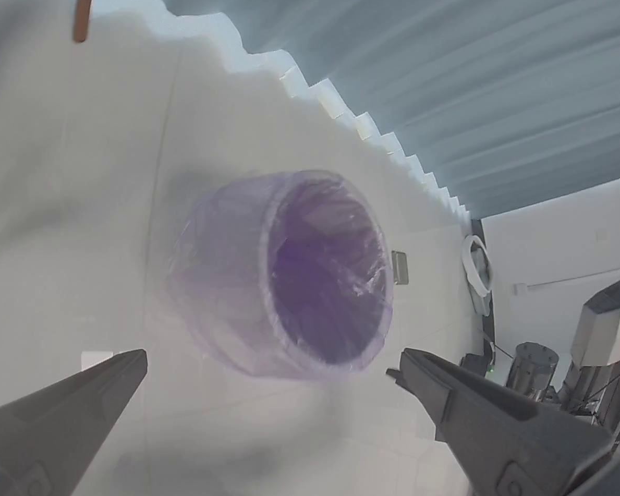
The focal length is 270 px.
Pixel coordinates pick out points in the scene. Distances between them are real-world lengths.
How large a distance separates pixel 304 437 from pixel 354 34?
941mm

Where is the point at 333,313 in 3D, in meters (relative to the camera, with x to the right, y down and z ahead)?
(0.030, 0.081, 0.336)

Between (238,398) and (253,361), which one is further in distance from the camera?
(238,398)

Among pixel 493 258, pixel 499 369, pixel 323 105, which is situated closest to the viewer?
pixel 323 105

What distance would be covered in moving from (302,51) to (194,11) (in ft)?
1.013

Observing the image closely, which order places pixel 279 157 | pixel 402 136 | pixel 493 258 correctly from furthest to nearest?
pixel 493 258, pixel 402 136, pixel 279 157

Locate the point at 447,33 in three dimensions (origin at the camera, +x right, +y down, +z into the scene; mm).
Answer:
(382, -540, 549)

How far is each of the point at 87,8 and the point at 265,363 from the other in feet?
1.883

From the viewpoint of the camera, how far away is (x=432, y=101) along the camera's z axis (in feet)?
2.622

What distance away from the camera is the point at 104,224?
320 millimetres

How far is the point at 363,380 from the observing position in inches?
28.20

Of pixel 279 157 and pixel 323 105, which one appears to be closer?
pixel 279 157

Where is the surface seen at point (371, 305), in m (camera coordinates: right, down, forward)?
(0.081, 0.075, 0.356)

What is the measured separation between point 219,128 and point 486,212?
2033 millimetres

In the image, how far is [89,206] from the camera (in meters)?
0.306

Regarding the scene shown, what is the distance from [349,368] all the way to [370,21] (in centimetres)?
70.7

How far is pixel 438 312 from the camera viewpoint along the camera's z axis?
1214mm

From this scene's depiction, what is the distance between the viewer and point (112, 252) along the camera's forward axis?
0.326 metres

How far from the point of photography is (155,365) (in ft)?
1.139

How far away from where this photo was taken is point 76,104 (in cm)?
29.0

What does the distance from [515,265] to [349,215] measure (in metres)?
2.070

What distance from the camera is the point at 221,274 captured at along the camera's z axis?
0.244 m

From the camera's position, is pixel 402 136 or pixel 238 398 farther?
pixel 402 136
